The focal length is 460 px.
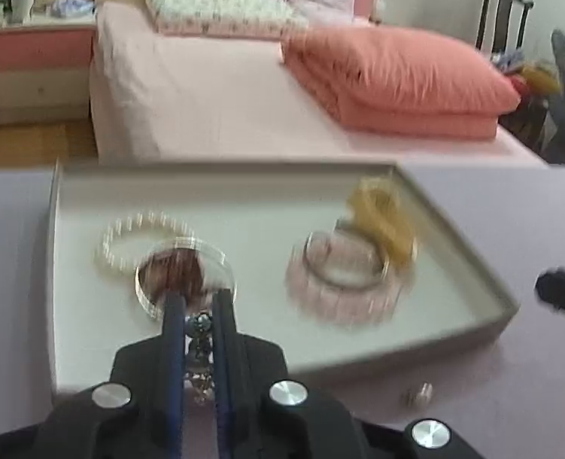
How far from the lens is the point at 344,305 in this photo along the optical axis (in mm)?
326

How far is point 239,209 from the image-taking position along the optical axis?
393 millimetres

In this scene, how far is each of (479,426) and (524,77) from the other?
95.48 inches

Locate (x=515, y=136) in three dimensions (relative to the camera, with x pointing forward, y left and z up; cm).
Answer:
(246.8, -141.1, 51.1)

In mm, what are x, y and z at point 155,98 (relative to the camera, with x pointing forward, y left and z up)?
(1195, 343, 360)

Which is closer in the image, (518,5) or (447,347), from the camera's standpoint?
(447,347)

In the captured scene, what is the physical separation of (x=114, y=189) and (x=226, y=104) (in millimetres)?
962

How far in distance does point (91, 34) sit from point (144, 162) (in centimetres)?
157.0

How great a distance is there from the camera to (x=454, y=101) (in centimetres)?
133.8

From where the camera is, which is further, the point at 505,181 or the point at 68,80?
the point at 68,80

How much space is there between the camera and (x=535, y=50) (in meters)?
2.523

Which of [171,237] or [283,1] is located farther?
[283,1]

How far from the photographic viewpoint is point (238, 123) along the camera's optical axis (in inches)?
46.82

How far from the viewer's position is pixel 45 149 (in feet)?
5.294

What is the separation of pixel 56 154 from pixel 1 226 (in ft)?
4.857

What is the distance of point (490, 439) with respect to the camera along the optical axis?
0.269m

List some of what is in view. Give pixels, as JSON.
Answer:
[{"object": "shallow grey cardboard tray", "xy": [54, 296]}, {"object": "thin chain", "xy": [198, 354]}]

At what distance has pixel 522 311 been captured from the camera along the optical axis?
1.248 feet
